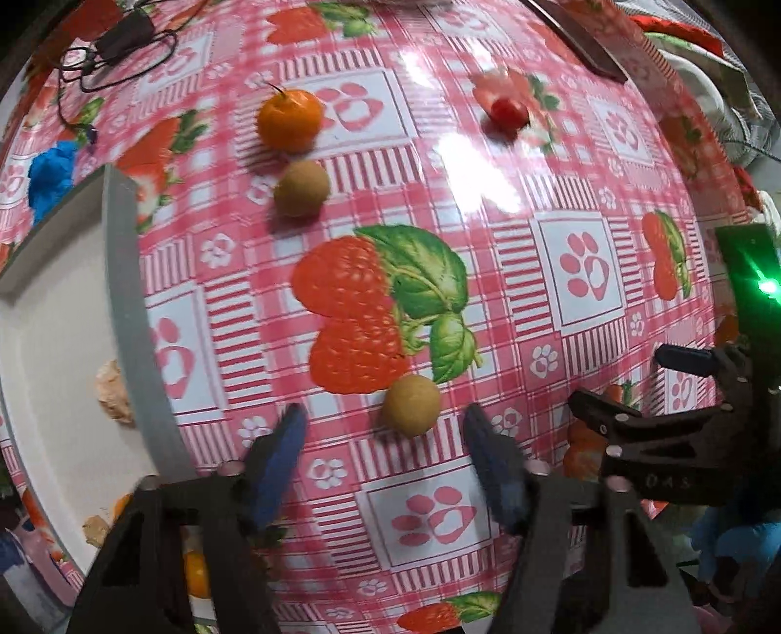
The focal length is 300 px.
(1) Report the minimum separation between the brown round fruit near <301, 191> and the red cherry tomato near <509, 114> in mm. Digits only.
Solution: 111
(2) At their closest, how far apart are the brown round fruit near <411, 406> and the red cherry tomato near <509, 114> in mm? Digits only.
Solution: 153
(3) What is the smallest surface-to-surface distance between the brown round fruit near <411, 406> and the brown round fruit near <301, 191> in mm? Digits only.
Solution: 81
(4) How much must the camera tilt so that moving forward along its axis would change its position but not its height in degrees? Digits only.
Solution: 83
